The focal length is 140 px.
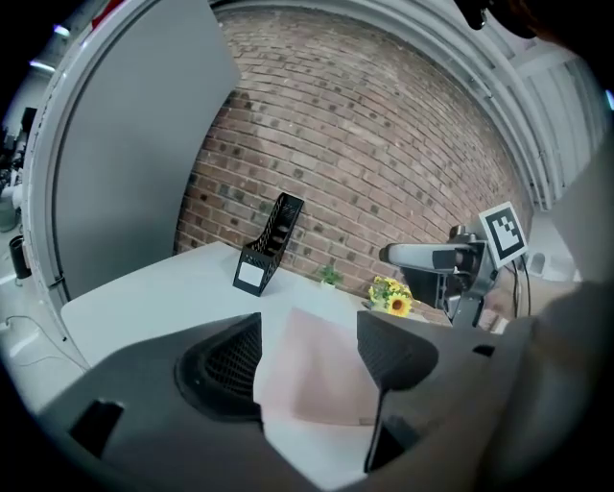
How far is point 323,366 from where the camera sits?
0.24 m

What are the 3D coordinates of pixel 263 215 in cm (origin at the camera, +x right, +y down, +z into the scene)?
(-19.2, -11.7, 58.7)

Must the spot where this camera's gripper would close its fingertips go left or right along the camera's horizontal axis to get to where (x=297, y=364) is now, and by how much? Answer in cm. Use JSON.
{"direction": "left", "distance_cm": 2.9}

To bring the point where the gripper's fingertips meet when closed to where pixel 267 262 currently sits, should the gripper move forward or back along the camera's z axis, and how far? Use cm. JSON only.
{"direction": "forward", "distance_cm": 25.0}

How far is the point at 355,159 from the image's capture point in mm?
551

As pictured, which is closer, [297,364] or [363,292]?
[297,364]

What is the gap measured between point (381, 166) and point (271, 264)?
60.6cm

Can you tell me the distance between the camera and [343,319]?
1.436ft

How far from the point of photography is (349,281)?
666 mm

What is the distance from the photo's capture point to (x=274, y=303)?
389 millimetres

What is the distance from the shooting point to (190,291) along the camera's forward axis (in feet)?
0.90

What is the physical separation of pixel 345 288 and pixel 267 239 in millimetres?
432

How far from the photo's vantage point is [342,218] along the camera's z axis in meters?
0.60

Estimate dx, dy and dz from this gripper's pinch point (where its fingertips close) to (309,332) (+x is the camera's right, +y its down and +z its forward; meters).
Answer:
(-0.007, 0.170, 0.223)

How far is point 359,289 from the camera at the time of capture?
679 millimetres

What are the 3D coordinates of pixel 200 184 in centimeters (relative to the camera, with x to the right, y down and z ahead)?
(-49.1, -26.6, 54.2)

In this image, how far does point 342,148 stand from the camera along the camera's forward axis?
0.54 metres

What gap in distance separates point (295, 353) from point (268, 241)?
435 millimetres

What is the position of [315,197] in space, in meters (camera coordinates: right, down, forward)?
(0.025, -0.190, 0.580)

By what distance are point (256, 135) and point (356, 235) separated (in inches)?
24.34

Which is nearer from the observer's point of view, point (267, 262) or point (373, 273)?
point (267, 262)

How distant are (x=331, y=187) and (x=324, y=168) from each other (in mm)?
85

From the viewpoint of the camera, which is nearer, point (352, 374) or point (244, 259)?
point (352, 374)

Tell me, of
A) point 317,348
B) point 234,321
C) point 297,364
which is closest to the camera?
point 234,321

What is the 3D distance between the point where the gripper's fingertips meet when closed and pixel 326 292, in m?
0.50

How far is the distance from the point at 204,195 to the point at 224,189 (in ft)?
0.34

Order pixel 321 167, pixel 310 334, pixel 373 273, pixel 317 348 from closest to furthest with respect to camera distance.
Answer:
1. pixel 317 348
2. pixel 310 334
3. pixel 321 167
4. pixel 373 273
